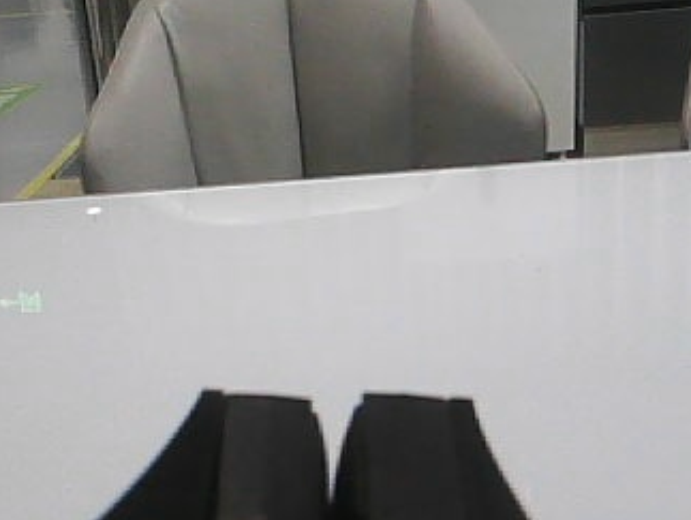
With the surface at column 80, row 247 set to zero depth, the surface at column 354, row 82 sits at 37 cm.
